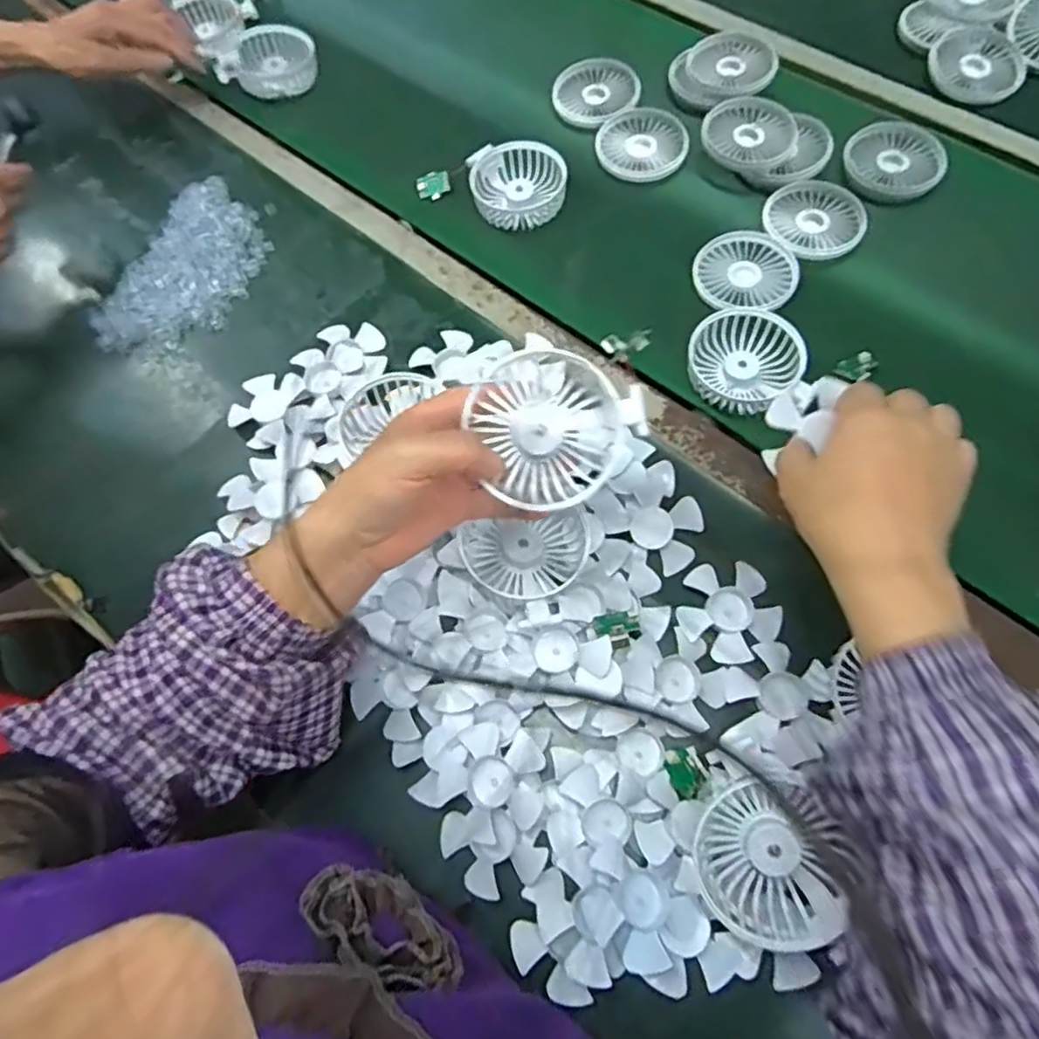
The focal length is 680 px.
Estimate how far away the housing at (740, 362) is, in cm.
55.5
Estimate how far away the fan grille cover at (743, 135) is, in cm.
65.7
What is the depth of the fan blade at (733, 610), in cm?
47.5
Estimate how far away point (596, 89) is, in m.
0.699
